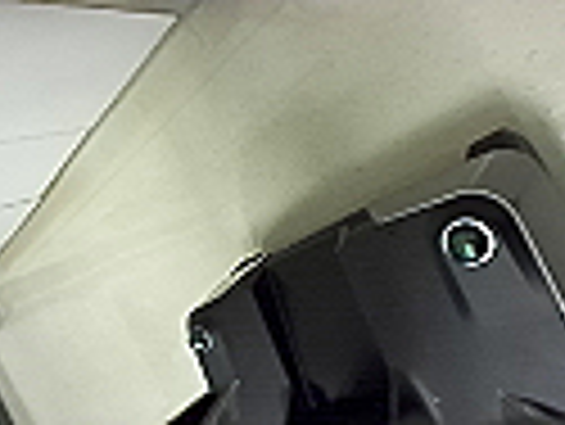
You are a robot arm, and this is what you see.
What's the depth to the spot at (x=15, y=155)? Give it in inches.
46.5 inches
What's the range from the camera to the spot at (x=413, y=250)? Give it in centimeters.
47.2 centimeters
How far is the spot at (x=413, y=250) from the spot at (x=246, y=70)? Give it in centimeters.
58.4 centimeters
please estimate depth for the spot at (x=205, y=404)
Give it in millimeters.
119 millimeters
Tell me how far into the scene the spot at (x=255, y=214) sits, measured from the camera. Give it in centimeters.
99.4 centimeters
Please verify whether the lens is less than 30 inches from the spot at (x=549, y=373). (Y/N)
Y
